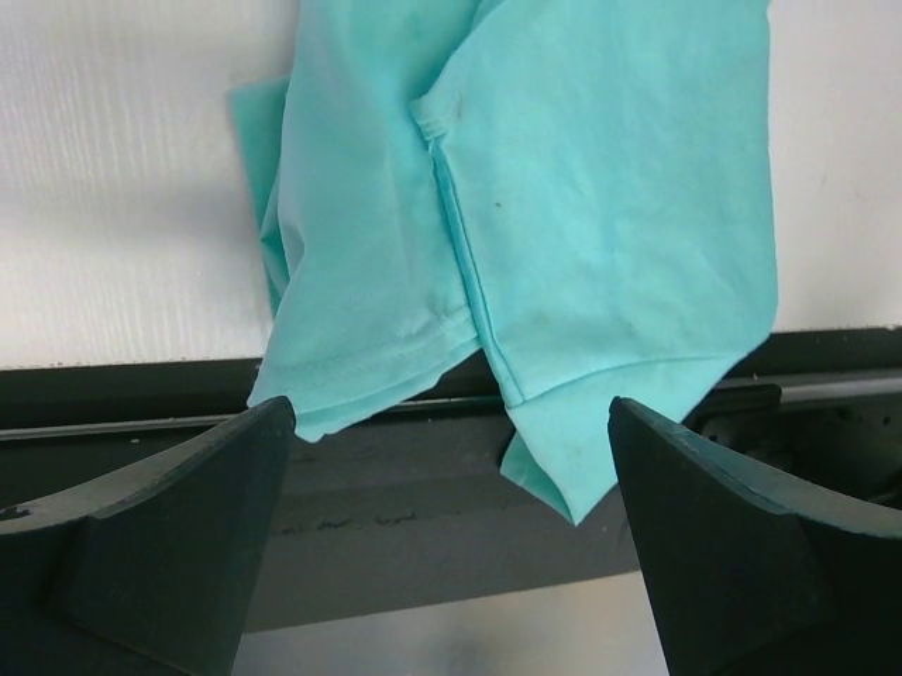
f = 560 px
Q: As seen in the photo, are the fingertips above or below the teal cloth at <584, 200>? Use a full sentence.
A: In the photo, the fingertips are below the teal cloth at <584, 200>.
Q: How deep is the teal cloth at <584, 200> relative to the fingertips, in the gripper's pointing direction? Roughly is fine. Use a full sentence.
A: Only counting the approach direction, the teal cloth at <584, 200> is forward of the fingertip plane by 12 cm.
